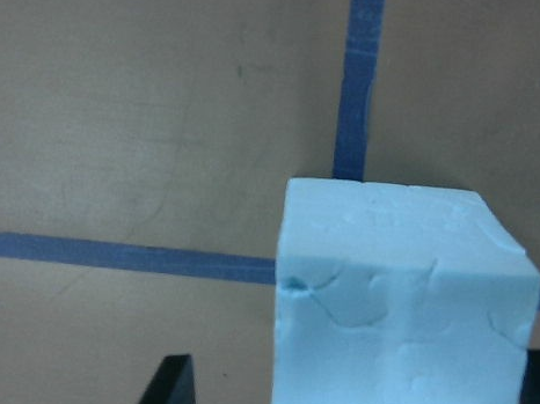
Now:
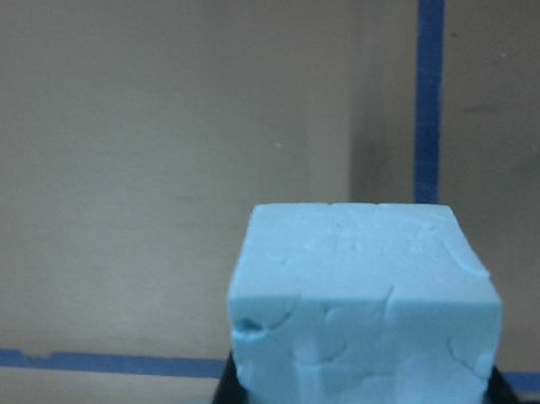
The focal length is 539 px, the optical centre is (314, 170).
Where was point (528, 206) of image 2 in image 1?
[499, 55]
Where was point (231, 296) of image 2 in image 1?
moved
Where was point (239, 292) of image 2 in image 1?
moved
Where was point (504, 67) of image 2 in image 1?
out of view
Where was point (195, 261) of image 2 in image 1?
[40, 100]
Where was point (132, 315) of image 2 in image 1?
out of view
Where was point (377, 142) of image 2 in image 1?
out of view
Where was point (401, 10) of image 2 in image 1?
out of view
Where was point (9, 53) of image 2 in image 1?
out of view
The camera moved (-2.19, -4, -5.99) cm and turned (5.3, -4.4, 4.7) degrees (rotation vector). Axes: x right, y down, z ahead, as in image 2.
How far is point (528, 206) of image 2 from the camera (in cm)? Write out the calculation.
Same point in image 1: (499, 55)
Lens distortion: small
Corrected for the turn = (499, 55) rotated by (-5.3, 4.4, -4.7) degrees = (535, 87)
Disparity in y = 87 - 206 = -119 px
Pixels from centre = 87 - 170 = -83 px
Depth = (focal length × move down - pixels from centre × move ahead) / disparity = (539 × (-4) - (-83) × (-5.99)) / (-119) = (-2156 - 497.17) / (-119) = -2653.17 / (-119) = 22.3 cm
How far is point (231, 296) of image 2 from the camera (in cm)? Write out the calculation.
Same point in image 1: it moved, so can't triangulate
Depth by eye ≈ 12.2 cm
